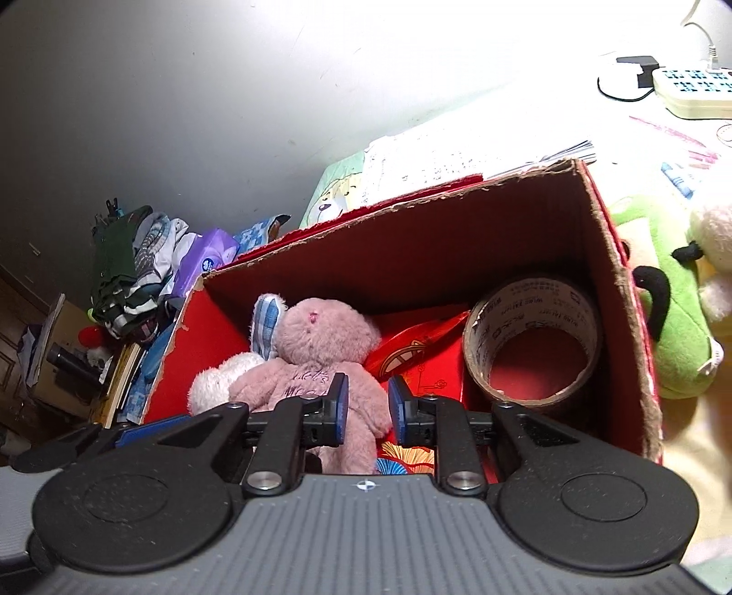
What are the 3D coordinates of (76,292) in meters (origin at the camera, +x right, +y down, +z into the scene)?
(-1.371, -0.024, 1.170)

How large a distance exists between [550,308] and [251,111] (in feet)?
1.819

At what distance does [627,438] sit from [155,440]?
140mm

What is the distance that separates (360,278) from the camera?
8.78 inches

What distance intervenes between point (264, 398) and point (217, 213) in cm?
66.3

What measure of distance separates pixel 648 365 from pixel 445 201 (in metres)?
0.121

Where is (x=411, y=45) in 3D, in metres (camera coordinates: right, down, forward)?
(0.061, -0.359, 0.390)

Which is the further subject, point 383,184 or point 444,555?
point 383,184

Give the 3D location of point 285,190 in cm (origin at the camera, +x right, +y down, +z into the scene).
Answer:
(-16.7, -21.5, 65.0)

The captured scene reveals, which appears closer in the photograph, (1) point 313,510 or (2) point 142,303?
(1) point 313,510

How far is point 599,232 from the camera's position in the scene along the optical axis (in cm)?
10.8

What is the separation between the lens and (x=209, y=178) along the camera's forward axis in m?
0.642

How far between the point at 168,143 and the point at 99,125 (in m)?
0.211

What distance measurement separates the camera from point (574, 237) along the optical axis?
0.157 m

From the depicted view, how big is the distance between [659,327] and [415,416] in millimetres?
134

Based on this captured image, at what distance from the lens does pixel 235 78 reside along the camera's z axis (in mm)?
453

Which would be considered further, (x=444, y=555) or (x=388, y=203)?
(x=388, y=203)

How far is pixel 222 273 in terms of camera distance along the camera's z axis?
9.87 inches

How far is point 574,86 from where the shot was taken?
35.4cm

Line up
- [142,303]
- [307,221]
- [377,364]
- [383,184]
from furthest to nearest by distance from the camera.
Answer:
[142,303]
[307,221]
[383,184]
[377,364]

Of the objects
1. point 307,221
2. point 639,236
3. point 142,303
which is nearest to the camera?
point 639,236

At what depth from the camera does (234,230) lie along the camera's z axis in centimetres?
76.4

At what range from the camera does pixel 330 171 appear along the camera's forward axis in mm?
561
